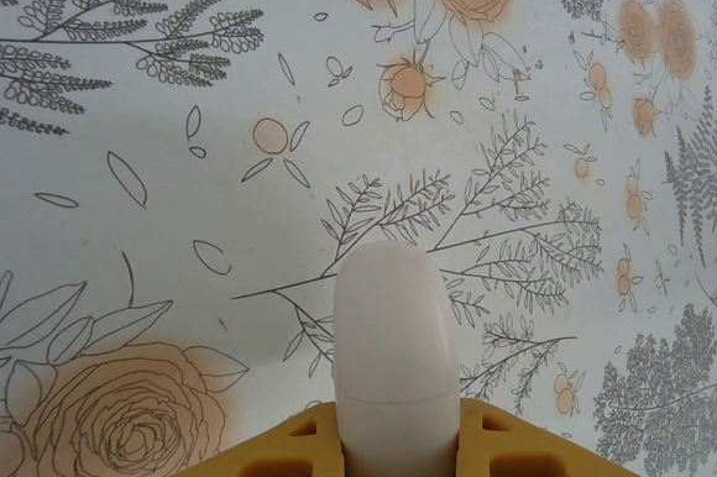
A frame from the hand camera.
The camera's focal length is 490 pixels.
In the wrist-mounted camera's picture, how far above or below the tool's aim does the white charging case at column 393, row 360 appear? Tell me briefly.
Roughly 2.6 centimeters up.
Quick one: depth of the white charging case at column 393, row 360? Tell me briefly.
7.2 centimeters, roughly.
